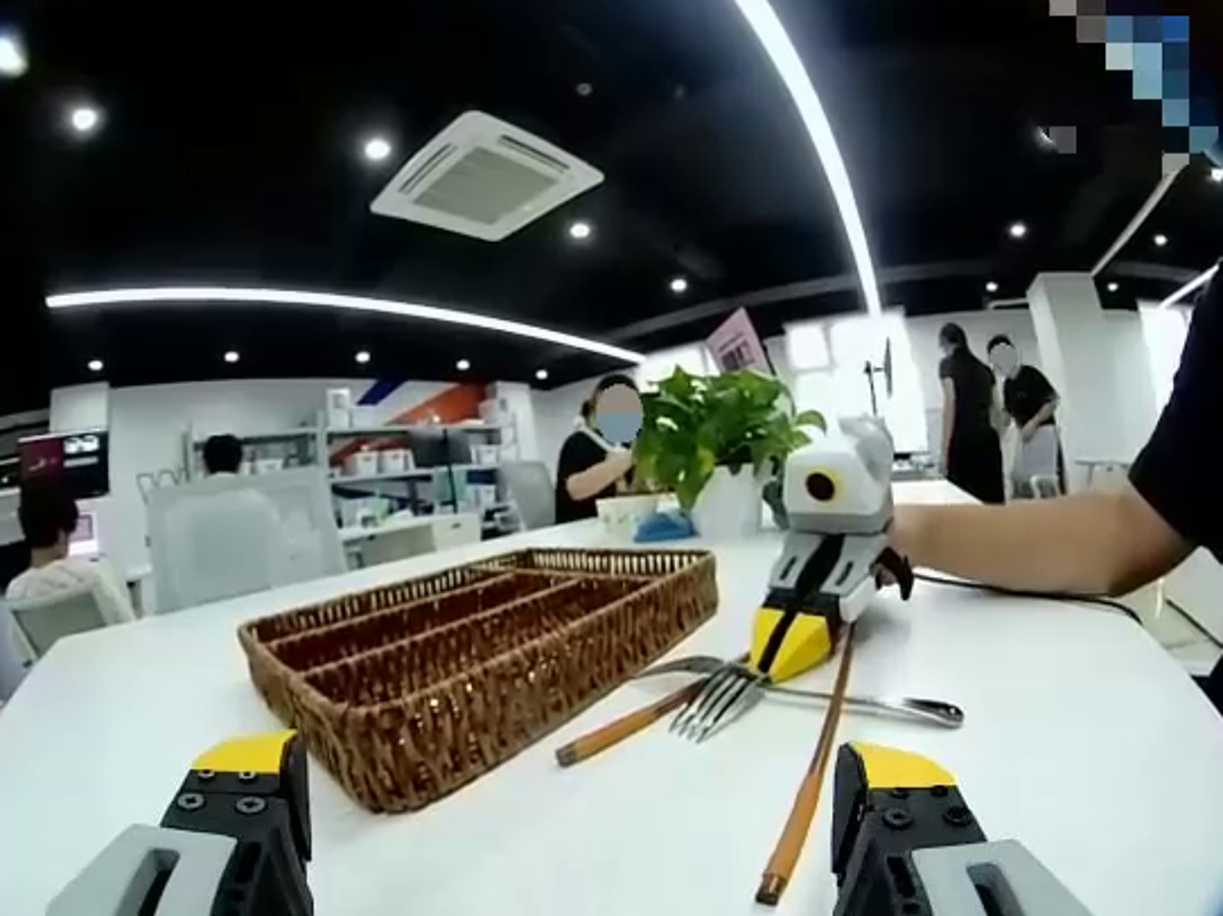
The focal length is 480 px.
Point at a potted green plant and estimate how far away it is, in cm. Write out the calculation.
Position in the image: (714, 438)
Edges: (648, 395), (766, 475)
Span in pixels = √((766 − 648)² + (475 − 395)²) = 143 px
Physical span ≈ 24.6 cm
Depth = focal length × physical span ÷ span in pixels = 480 × 24.6 ÷ 143 = 82.6 cm
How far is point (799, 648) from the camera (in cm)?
25.1
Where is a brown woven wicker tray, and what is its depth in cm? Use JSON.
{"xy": [402, 714], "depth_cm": 17.0}
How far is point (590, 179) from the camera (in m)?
2.013
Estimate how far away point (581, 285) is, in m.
3.797
